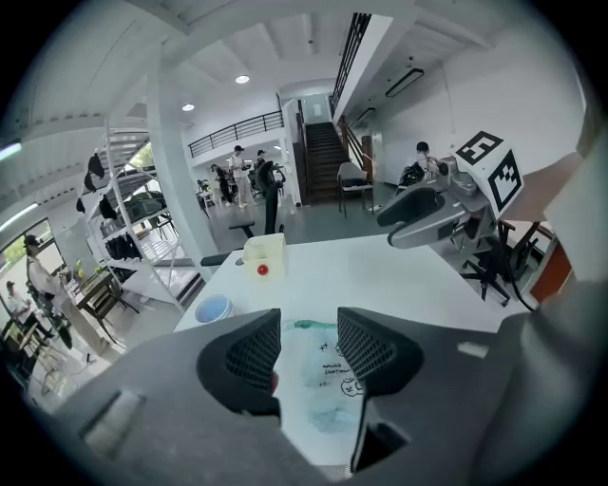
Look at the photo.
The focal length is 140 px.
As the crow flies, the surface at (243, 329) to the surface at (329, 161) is 4.0 m.
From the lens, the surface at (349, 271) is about 0.4 m away.
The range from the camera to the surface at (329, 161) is 3.4 m.
